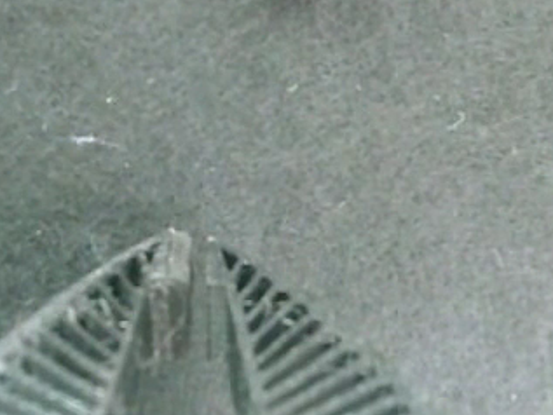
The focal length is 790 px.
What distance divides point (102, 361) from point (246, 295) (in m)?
0.023

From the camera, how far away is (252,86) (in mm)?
143

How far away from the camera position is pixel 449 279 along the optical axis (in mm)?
146

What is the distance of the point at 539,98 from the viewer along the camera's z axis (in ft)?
0.486

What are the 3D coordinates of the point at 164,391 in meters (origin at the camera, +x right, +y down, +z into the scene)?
(-0.019, 0.031, 0.137)

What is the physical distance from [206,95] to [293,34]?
0.020 m

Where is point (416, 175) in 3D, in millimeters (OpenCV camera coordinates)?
(25, -6, 146)

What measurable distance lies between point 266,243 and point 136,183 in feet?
0.084

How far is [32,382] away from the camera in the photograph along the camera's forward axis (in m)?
0.092

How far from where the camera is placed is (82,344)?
0.332ft

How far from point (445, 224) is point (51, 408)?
0.081 m

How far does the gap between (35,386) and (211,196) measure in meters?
0.057

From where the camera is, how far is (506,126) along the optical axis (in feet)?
0.484

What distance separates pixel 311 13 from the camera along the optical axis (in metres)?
0.144

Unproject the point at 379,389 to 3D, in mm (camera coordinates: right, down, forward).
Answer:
(12, 21, 96)

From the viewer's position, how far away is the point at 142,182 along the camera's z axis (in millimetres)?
141

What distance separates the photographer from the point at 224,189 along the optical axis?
142 mm

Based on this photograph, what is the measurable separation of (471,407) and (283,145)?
56mm
